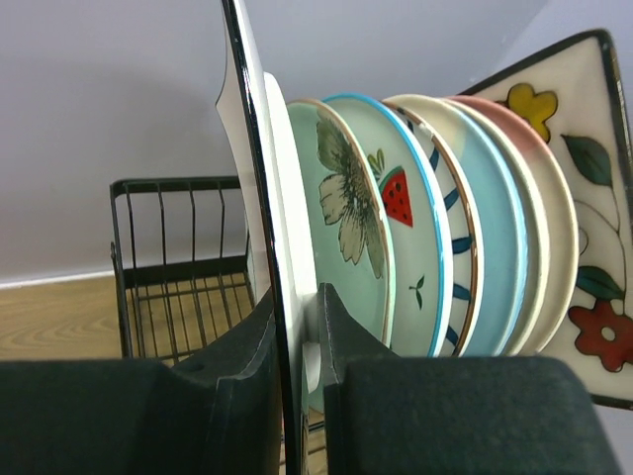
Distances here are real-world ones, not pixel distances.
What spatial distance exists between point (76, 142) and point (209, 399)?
32.9 cm

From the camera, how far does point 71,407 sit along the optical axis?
0.031 meters

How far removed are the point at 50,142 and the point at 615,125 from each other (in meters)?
0.380

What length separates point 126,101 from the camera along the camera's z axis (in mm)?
286

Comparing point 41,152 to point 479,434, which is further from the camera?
point 41,152

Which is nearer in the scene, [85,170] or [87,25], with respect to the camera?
[87,25]

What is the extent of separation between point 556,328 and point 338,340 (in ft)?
0.626

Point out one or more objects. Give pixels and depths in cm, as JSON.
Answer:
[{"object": "pale mint flowered plate", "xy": [348, 198], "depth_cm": 21.2}, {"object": "square flowered plate", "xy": [584, 198], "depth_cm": 22.6}]

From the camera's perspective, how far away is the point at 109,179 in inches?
13.86

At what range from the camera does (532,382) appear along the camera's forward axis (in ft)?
0.106

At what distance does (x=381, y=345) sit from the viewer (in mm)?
86

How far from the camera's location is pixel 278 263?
102 millimetres

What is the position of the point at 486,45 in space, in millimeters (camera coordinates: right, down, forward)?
(147, -171, 338)

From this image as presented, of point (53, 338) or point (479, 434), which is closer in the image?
point (479, 434)

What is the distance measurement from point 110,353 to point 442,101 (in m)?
0.437

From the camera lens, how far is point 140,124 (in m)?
0.309

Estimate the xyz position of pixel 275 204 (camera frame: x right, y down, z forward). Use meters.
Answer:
(-0.011, -0.009, 0.101)

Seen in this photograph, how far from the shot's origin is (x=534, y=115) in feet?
0.818
